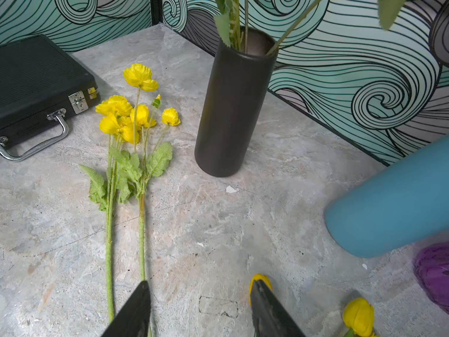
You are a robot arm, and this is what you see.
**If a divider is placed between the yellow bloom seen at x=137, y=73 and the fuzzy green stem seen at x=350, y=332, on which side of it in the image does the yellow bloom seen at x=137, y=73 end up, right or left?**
left

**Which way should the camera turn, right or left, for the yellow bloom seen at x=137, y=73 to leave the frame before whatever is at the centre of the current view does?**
right

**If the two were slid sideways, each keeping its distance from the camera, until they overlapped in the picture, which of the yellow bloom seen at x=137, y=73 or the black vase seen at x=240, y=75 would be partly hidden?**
the yellow bloom

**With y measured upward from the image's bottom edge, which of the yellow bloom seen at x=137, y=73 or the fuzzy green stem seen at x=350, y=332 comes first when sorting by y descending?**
the yellow bloom

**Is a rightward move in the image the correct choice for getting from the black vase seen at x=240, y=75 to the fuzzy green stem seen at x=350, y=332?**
yes

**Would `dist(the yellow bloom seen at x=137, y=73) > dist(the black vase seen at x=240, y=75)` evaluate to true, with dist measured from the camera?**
yes

